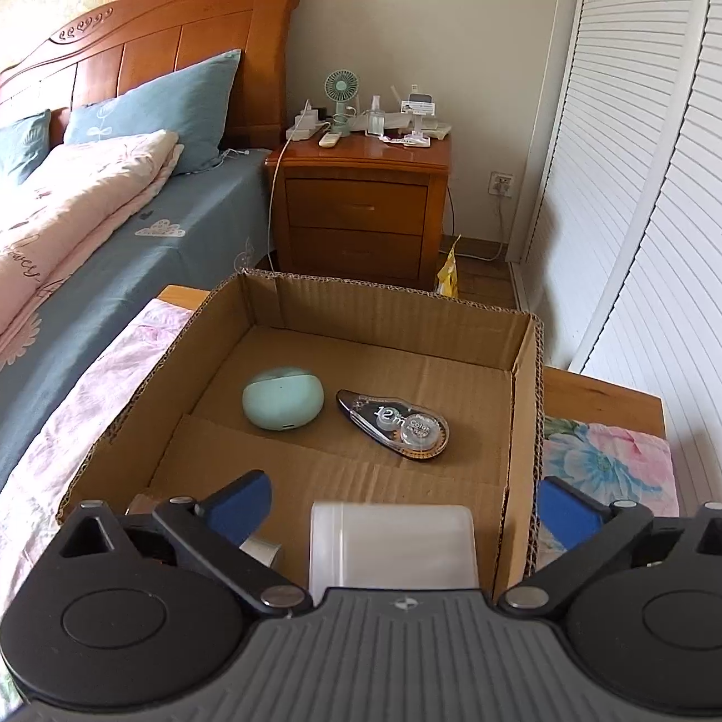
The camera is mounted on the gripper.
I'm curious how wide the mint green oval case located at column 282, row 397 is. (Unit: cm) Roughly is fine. 6
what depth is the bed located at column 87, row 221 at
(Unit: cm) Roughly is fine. 62
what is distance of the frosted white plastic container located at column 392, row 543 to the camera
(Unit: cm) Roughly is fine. 20
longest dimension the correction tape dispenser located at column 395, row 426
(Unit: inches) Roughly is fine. 3
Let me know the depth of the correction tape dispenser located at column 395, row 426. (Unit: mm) 286
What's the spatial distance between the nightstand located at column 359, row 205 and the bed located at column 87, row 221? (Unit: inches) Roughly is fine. 27
